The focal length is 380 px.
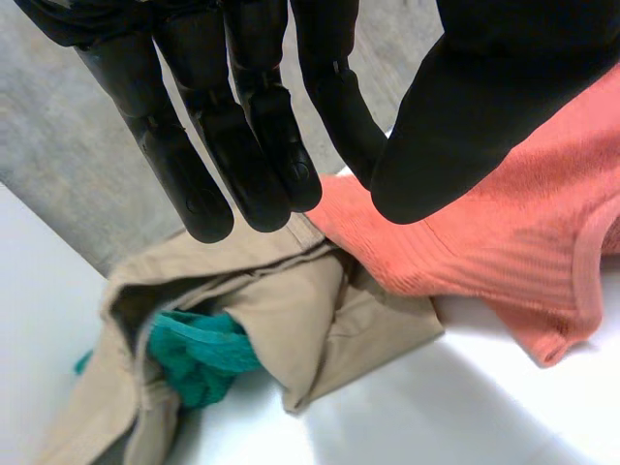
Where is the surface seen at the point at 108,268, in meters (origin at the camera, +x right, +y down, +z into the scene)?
(-0.327, 0.053, 0.610)

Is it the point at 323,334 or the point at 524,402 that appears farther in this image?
the point at 323,334

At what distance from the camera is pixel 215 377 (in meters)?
0.295

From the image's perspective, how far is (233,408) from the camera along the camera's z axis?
0.938ft

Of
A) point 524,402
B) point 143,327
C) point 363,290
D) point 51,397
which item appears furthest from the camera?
point 51,397

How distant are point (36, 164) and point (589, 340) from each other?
668mm

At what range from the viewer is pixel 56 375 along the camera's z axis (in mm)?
380

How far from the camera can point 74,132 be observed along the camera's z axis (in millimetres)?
554

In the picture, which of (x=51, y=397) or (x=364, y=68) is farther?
(x=364, y=68)

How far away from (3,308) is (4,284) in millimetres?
39

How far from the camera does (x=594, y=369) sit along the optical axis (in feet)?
0.497

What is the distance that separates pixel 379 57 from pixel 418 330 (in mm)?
552

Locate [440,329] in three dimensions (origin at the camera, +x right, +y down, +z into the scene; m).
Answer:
(0.073, 0.053, 0.214)

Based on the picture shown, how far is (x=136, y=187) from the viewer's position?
593mm

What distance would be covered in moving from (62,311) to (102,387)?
23.9 centimetres

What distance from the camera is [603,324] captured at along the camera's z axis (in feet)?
0.540

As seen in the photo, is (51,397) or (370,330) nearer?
(370,330)

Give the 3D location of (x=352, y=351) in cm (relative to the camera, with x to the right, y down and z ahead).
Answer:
(2.7, 7.5, 24.8)

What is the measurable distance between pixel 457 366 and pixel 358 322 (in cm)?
8.2

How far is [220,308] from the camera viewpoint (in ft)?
0.891

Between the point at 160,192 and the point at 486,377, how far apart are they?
0.551m

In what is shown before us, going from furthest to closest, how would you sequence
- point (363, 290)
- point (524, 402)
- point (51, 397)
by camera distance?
point (51, 397) → point (363, 290) → point (524, 402)

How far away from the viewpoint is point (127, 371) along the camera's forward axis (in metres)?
0.244
